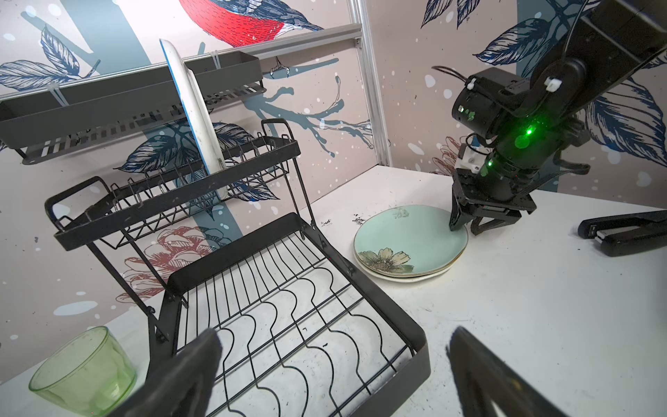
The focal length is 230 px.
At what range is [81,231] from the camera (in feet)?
0.750

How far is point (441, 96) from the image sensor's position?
0.634m

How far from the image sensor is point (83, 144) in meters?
0.364

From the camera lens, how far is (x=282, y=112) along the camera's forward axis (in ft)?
2.257

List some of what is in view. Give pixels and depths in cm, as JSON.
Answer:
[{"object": "cream plate", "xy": [404, 280], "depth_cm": 36.8}]

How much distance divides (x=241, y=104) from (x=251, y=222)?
0.308 metres

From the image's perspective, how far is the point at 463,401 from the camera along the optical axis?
3.29 inches

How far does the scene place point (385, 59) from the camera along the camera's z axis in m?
0.727

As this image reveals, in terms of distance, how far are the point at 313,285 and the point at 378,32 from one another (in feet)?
2.292

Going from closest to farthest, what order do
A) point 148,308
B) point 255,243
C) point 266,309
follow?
1. point 148,308
2. point 266,309
3. point 255,243

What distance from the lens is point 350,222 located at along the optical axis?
1.942ft

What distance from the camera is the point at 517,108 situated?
261 mm

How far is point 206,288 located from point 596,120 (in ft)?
2.638

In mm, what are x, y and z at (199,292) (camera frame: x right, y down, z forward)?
(-274, 171, 483)

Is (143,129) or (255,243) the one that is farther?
(255,243)

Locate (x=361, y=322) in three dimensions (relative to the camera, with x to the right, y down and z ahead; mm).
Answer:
(43, 161, 339)

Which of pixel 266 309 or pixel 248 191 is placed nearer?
pixel 266 309

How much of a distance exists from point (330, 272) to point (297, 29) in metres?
0.626
